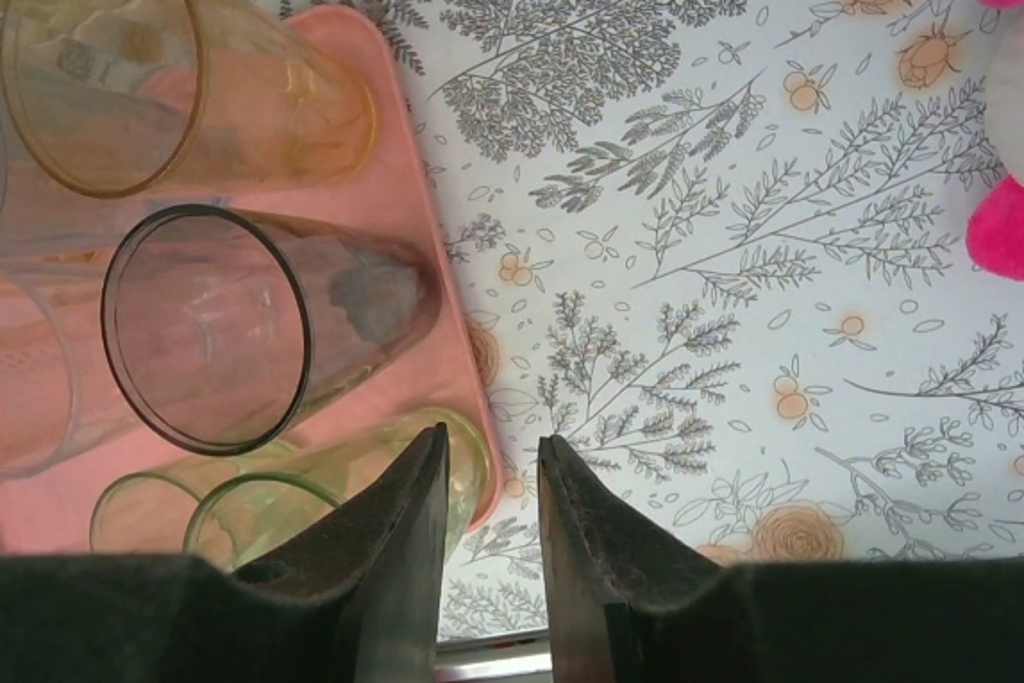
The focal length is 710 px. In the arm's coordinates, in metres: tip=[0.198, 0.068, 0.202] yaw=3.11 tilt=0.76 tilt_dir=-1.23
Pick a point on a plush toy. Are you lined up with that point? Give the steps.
Plush toy: at (1019, 233)
Going straight down, the gripper lands at: (633, 332)
Offset right in the image ≈ 0.139 m
Offset up in the image ≈ 0.046 m
Image right, in the arm's axes = (cos(yaw), sin(yaw)) = (cos(3.11), sin(3.11)) = (-1.000, 0.032)
Image up, in the arm's axes = (-sin(yaw), cos(yaw)) = (-0.032, -1.000)
Move = offset right × image right + offset up × image up = 0.139 × (-1.000, 0.032) + 0.046 × (-0.032, -1.000) = (-0.140, -0.042) m
Target = tip + move = (0.198, 0.068) + (-0.140, -0.042) = (0.058, 0.026) m
Length of the move = √((-0.140)² + (-0.042)²) = 0.146 m
Lined up (within 0.02 m)? 0.146 ≥ 0.02, so no
